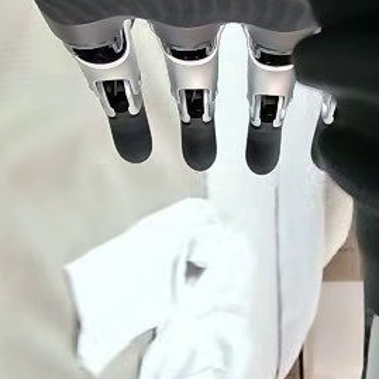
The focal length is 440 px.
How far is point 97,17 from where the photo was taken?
9.7 centimetres

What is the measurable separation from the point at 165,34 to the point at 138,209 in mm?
353

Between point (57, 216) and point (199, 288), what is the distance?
262 millimetres

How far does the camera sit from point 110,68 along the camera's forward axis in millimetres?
132

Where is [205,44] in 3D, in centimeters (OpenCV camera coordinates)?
(0.5, -3.9, 12.8)

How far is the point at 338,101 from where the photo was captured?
66 millimetres

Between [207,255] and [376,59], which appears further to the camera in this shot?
[207,255]

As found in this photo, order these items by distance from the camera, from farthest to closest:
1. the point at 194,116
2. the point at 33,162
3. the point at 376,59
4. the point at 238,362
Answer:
1. the point at 238,362
2. the point at 33,162
3. the point at 194,116
4. the point at 376,59

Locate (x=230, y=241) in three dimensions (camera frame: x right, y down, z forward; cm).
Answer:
(6.5, 8.0, 66.6)

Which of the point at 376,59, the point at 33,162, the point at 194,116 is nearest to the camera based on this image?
the point at 376,59

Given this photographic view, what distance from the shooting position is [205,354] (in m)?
0.54

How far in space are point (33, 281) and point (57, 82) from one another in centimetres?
15.2

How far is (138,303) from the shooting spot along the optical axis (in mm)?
451

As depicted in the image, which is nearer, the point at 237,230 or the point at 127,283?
the point at 127,283

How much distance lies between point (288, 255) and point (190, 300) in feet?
1.91

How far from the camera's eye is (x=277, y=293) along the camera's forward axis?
3.313ft

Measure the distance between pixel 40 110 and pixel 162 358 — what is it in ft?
0.93

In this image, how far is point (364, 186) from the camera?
0.06 m

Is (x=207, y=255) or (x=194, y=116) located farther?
(x=207, y=255)

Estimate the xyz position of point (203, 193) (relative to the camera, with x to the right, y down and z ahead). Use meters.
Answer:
(0.022, 0.006, 0.604)

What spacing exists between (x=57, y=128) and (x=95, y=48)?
255mm

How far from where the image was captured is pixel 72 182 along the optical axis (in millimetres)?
372

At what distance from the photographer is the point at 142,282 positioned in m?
0.46
